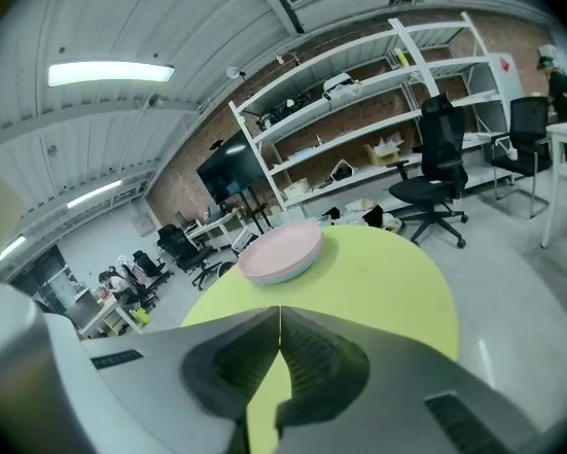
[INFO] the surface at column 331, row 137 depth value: 1.90 meters
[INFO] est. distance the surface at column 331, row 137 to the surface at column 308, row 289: 2.18 meters
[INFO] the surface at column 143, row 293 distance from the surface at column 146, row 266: 1.55 meters
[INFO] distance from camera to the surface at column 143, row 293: 2.33 meters
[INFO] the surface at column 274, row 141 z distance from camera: 2.14 meters
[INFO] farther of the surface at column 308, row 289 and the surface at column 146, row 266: the surface at column 146, row 266
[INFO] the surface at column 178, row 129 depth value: 2.60 meters
